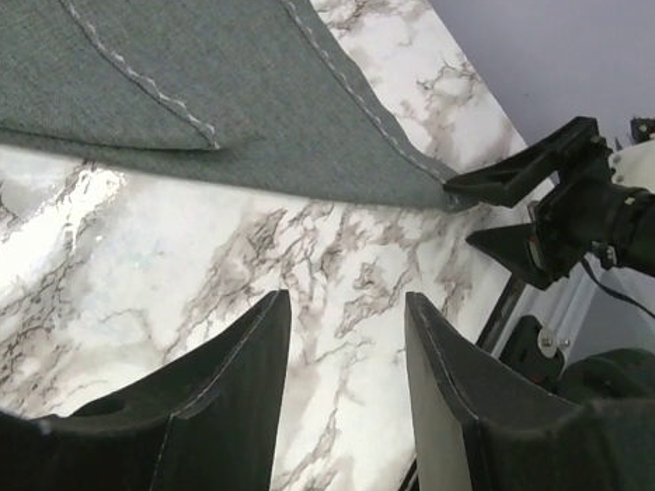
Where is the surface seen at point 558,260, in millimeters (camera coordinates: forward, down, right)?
(420, 12, 183)

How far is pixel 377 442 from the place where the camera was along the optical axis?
40.8cm

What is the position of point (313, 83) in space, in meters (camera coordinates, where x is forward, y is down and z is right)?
(0.441, -0.130, -0.011)

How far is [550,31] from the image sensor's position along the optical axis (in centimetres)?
53.3

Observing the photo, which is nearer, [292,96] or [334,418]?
[334,418]

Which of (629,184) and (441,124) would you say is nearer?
(629,184)

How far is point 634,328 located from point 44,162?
641mm

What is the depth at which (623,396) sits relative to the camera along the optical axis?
1.210ft

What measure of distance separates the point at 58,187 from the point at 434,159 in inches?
12.29

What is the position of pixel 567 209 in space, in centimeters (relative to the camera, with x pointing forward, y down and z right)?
(39.9, -2.7, 18.0)

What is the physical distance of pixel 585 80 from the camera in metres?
0.547

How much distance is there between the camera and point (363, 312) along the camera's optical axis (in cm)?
42.6

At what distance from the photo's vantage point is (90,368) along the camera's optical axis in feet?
1.030

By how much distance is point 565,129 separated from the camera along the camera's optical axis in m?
0.419

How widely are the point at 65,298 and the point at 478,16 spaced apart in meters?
0.475

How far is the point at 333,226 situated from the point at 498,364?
1.098 feet

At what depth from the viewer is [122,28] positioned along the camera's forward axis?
353 mm

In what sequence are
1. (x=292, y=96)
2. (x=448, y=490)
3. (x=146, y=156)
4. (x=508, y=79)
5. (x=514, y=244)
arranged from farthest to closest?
(x=508, y=79), (x=514, y=244), (x=292, y=96), (x=146, y=156), (x=448, y=490)

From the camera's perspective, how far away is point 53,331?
308 mm

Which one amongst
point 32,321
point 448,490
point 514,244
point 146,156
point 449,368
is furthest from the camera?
point 514,244

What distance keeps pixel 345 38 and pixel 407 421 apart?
0.325m

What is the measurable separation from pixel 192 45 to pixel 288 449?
0.929 ft

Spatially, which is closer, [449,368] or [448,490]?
[448,490]
